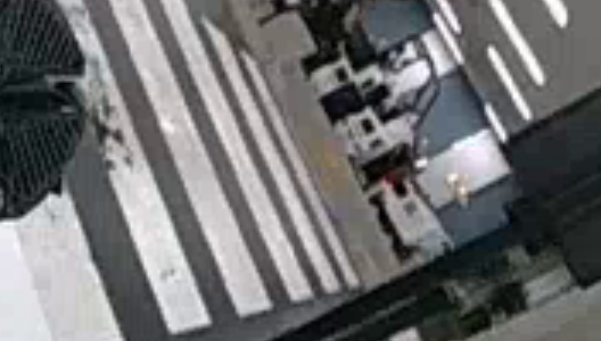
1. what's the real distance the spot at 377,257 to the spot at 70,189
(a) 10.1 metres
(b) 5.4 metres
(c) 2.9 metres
b
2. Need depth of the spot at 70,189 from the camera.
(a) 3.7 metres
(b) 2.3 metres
b
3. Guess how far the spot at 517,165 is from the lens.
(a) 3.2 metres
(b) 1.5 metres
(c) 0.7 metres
b
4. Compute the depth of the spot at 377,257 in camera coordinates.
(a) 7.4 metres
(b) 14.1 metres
a
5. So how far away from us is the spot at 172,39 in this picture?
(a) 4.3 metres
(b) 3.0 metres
a
